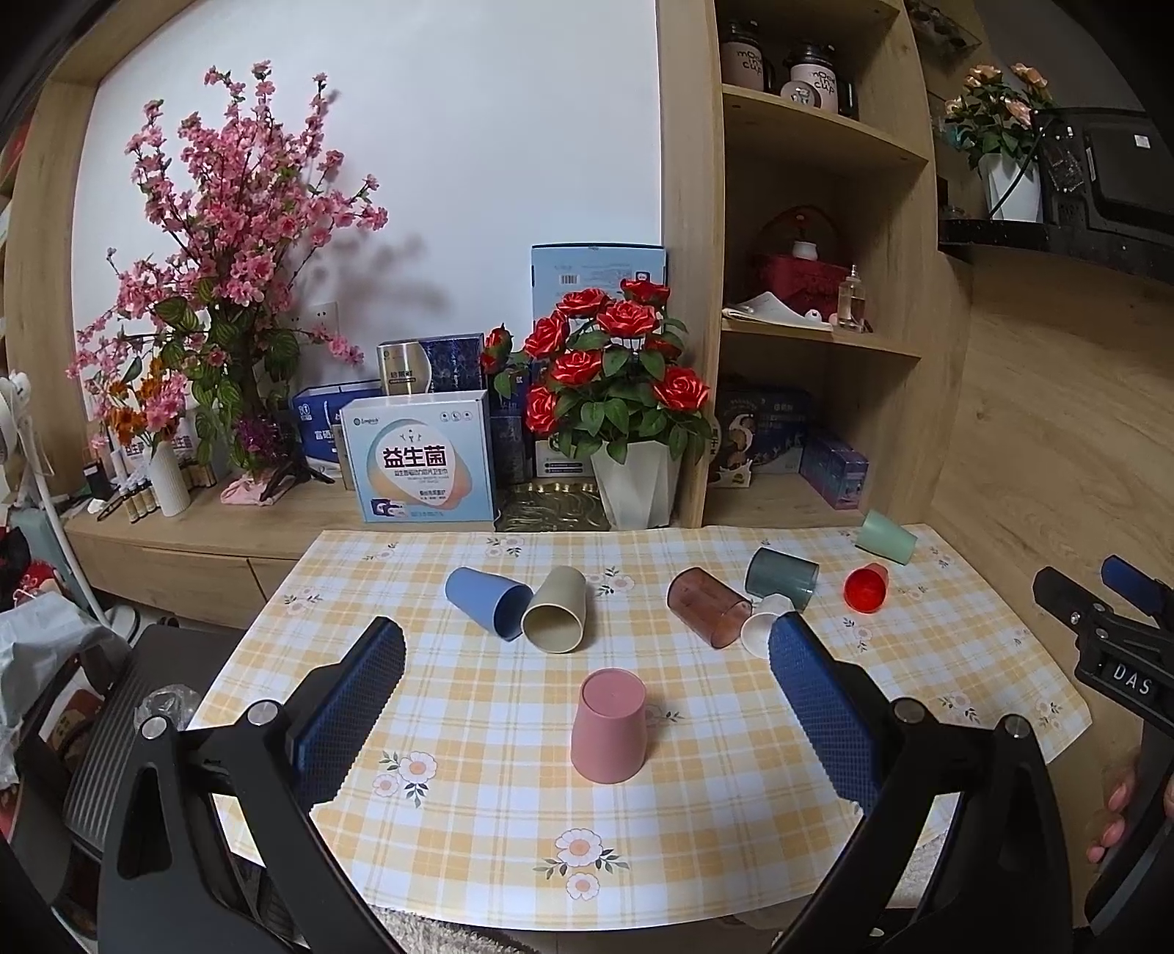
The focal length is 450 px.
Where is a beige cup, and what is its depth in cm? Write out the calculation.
Pixel: (552, 624)
Edges: (541, 649), (581, 572)
Span in pixels = sqrt((581 - 541)^2 + (649 - 572)^2) = 87 px
Actual span ≈ 11.0 cm
Distance from the camera = focal length * actual span / span in pixels = 450 * 11.0 / 87 = 56.9 cm
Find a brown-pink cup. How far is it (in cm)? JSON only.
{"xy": [609, 733], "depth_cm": 32.7}
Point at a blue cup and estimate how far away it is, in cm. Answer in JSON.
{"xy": [495, 601], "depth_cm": 50.9}
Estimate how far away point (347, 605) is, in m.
0.580
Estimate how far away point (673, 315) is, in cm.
82.4
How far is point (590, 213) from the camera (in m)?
0.868
